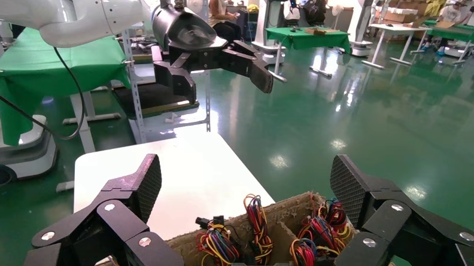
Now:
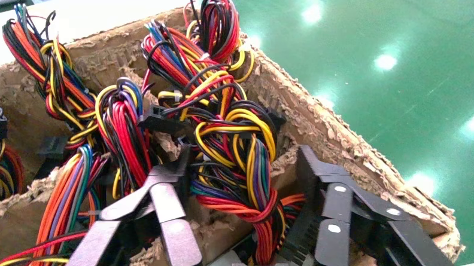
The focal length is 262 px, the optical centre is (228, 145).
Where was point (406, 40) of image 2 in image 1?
[429, 185]
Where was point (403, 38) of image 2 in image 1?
[425, 183]
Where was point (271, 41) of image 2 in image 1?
[307, 171]
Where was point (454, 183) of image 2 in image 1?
out of view
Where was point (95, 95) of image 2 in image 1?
[266, 234]
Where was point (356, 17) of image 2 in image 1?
[381, 159]
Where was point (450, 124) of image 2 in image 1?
out of view
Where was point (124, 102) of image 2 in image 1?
[307, 248]
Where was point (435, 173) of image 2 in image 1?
out of view
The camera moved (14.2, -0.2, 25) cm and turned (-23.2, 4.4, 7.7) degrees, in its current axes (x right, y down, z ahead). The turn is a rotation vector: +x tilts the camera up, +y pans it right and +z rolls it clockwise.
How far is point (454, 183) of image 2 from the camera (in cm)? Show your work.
Same point in image 1: out of view, so can't triangulate
Estimated depth ≈ 110.9 cm
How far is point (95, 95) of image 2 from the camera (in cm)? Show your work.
Same point in image 1: (266, 234)
Lens distortion: small
Without the rotation = (266, 234) rotated by (23.2, -4.4, -7.7) degrees = (248, 120)
Disparity in x = 248 − 95 = 153 px
Pixels from centre = 248 − 228 = 20 px
Depth = (focal length × move right − pixels from centre × move ahead) / disparity = (262 × 14.2 − 20 × 25) / 153 = (3720.4 − 500) / 153 = 3220.4 / 153 = 21.0 cm
